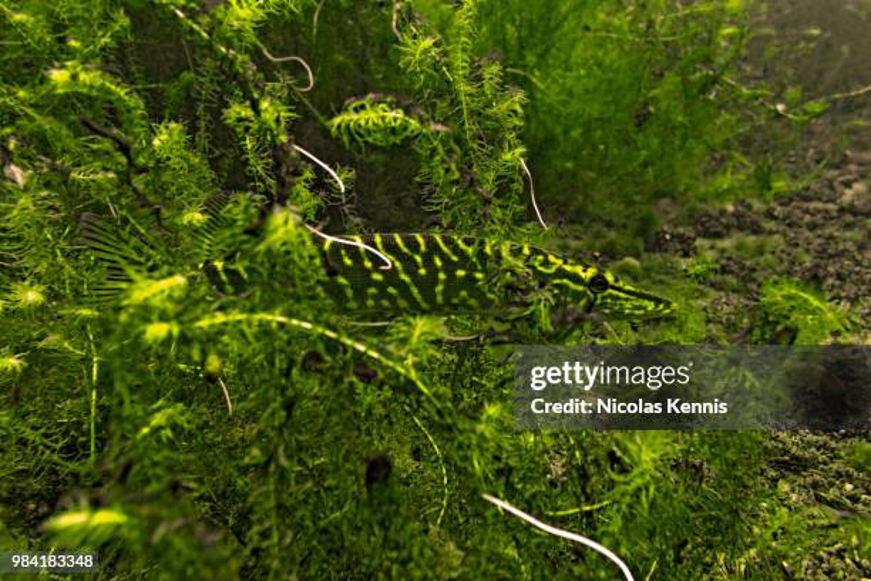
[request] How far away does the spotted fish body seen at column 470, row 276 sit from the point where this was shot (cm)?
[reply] about 28.5cm
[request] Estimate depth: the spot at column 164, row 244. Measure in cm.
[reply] about 23.4cm
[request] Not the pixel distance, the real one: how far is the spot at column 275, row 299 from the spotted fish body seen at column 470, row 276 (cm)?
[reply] about 12.4cm
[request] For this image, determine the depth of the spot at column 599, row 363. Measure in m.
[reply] about 0.269m
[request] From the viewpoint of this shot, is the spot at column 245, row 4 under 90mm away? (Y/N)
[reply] N
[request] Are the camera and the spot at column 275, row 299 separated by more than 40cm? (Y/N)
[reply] N
